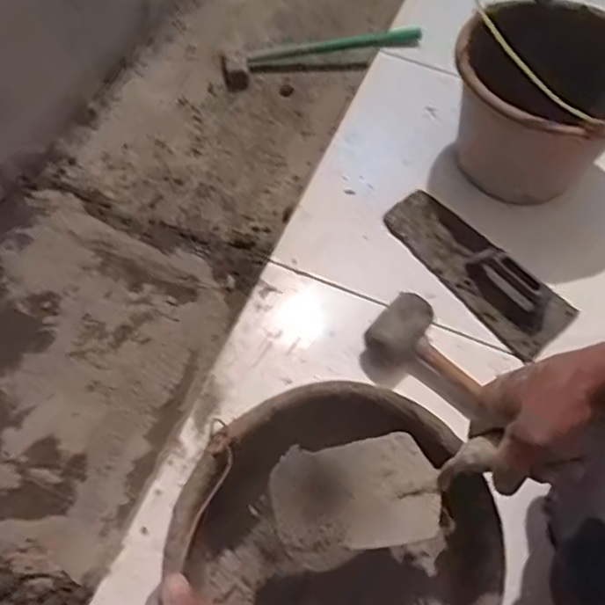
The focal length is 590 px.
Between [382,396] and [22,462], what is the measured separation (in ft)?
1.431

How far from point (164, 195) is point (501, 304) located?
537 millimetres

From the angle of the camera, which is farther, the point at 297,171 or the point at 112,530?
the point at 297,171

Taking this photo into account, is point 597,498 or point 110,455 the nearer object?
point 597,498

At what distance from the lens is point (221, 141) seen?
1000 mm

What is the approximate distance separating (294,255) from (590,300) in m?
0.460

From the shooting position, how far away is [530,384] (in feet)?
1.352

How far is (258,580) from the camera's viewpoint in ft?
1.900

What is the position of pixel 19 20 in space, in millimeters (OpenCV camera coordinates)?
(-362, -361, 756)

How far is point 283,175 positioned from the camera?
38.18 inches

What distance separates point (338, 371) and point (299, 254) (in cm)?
18.6

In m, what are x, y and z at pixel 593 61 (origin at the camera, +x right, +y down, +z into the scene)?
(0.406, -0.336, 0.824)

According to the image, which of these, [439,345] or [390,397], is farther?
[439,345]

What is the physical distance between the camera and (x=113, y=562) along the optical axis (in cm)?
64.6

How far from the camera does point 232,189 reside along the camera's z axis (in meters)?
0.951

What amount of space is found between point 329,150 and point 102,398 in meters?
0.512

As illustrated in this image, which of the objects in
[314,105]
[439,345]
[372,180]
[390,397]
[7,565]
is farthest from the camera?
[314,105]

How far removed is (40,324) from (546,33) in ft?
2.618

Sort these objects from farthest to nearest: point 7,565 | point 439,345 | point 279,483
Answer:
point 439,345
point 7,565
point 279,483

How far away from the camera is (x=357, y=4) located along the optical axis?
1.221m

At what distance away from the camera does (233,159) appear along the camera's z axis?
0.979 meters

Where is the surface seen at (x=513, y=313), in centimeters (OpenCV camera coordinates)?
(29.3, 1.5, 81.9)

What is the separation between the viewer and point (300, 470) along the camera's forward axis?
0.492 m
